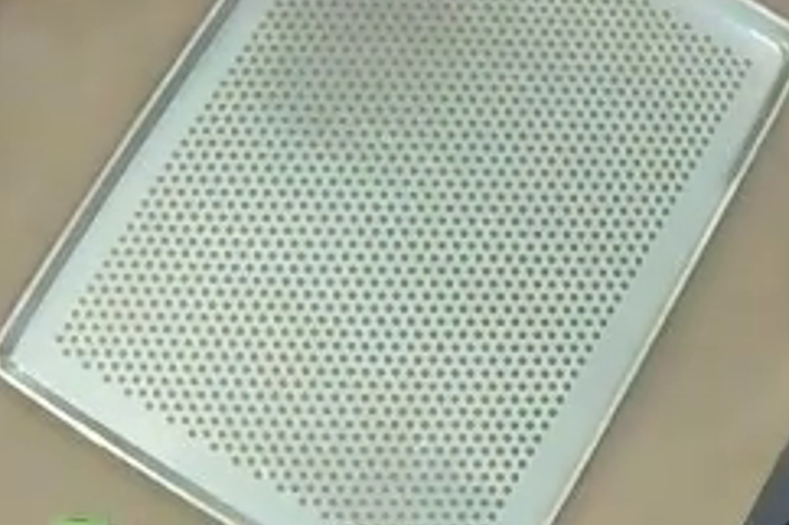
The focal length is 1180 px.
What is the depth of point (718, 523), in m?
0.629
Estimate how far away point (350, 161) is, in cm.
65.5
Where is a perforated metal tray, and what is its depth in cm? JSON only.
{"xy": [360, 285], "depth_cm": 64.2}
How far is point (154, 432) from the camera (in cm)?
61.9
